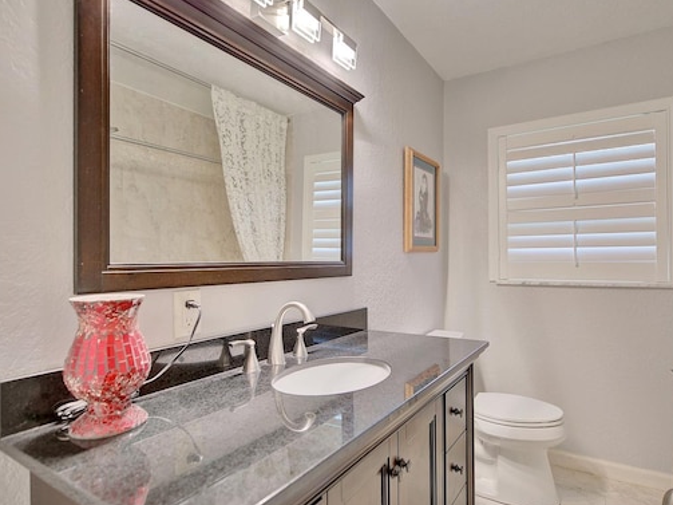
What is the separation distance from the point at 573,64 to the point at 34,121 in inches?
101

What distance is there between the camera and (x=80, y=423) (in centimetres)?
76

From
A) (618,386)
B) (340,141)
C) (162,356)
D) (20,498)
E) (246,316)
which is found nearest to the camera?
(20,498)

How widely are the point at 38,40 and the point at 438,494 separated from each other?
152cm

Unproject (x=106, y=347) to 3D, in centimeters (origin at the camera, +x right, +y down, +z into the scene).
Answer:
(-41, 17, 75)

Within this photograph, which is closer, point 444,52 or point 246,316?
point 246,316

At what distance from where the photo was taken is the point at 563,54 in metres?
2.26

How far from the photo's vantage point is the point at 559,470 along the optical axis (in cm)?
215

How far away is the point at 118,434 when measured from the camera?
2.50ft

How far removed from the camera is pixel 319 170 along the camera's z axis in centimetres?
155

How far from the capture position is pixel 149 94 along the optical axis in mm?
1025

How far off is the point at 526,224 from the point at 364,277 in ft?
3.95

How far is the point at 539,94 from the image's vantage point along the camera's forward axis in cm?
233

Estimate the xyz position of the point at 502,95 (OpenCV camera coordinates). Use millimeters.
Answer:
(1073, -1007, 2462)

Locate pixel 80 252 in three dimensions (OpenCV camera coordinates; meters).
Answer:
(-0.53, 0.00, 0.88)

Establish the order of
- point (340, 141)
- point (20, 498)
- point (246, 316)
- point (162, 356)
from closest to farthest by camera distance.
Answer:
point (20, 498), point (162, 356), point (246, 316), point (340, 141)

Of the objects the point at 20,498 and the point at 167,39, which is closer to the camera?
the point at 20,498

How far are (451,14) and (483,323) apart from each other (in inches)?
70.4

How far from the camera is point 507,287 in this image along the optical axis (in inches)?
94.8

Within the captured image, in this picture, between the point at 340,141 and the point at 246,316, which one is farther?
the point at 340,141

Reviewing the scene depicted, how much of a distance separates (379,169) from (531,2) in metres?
1.09

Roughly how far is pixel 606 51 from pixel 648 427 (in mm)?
2109

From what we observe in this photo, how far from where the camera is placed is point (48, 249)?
0.85 m
